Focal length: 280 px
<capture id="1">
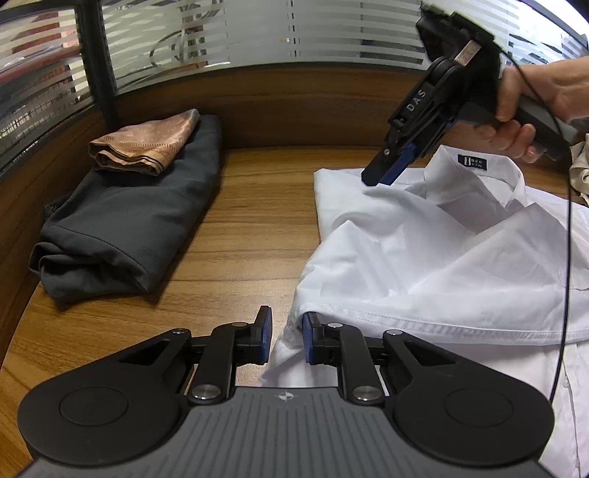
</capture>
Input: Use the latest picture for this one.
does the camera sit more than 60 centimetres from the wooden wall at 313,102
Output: no
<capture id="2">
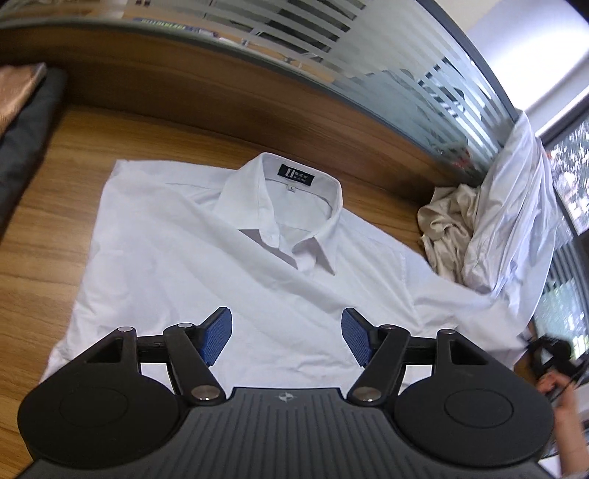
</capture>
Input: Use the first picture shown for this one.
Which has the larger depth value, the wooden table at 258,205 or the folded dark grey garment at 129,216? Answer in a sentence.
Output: That would be the wooden table.
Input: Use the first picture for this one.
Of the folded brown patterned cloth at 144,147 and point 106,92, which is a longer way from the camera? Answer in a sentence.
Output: The more distant is point 106,92.
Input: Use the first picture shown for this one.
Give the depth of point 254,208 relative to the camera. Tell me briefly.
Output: 30.1 centimetres.
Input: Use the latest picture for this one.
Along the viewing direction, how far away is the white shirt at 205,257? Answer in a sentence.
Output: The depth is 29.1 centimetres.
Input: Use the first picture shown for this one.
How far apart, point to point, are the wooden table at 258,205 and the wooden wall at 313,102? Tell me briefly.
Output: Approximately 19.5 centimetres.
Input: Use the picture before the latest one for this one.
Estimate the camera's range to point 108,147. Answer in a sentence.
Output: The depth is 26.1 centimetres.
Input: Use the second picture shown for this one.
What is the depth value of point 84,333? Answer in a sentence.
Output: It's 16.6 centimetres away.
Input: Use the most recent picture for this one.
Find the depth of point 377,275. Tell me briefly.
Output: 42.5 centimetres.
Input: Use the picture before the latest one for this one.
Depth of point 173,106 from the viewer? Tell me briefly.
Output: Around 36.9 centimetres.
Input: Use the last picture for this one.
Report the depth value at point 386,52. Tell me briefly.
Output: 30.8 centimetres or so.
